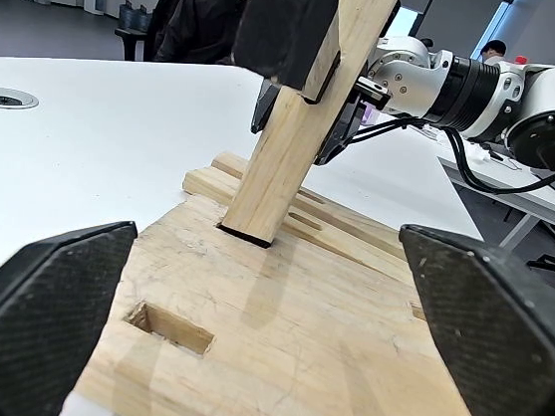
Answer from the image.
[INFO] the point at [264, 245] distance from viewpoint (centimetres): 20
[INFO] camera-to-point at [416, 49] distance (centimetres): 30
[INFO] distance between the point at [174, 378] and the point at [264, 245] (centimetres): 10
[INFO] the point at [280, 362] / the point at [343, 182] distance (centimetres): 30
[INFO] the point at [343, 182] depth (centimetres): 39
